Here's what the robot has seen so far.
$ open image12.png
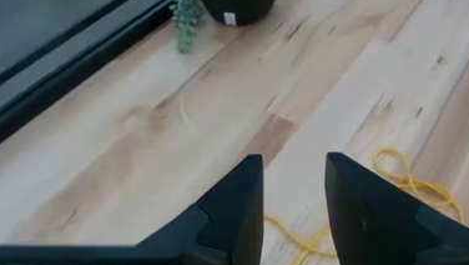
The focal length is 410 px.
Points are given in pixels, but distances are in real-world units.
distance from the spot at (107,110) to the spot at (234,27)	17.2 cm
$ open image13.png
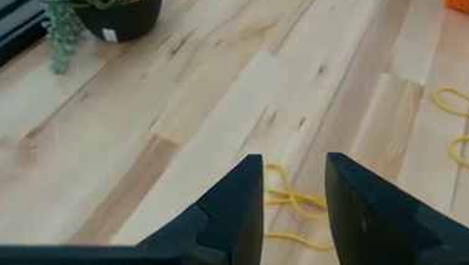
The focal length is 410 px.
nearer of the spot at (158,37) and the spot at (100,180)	The spot at (100,180)
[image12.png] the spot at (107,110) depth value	40.5 cm
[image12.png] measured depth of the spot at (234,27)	46.8 cm
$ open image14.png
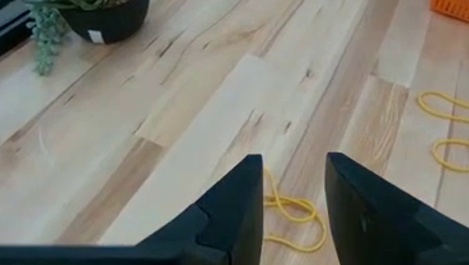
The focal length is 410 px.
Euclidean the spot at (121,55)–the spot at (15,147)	14.0 cm
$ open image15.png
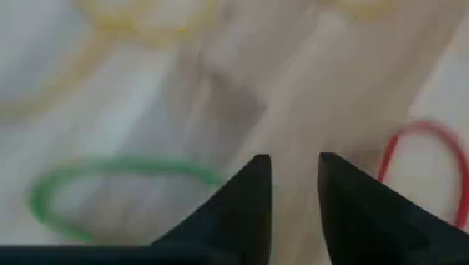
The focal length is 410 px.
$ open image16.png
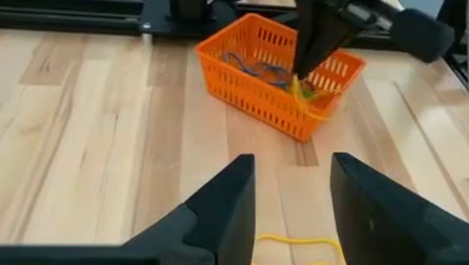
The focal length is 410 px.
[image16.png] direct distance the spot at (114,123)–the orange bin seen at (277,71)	19.5 cm
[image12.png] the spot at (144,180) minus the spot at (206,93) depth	-5.6 cm
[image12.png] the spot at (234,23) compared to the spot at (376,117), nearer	The spot at (376,117)
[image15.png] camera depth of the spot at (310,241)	14.0 cm
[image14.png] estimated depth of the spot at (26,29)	45.0 cm
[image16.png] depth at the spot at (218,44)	44.5 cm
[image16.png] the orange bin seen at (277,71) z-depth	48.0 cm
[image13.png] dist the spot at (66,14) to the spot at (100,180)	20.7 cm
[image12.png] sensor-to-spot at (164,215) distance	32.3 cm
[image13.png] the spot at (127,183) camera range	33.6 cm
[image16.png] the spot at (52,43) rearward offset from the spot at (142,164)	12.4 cm
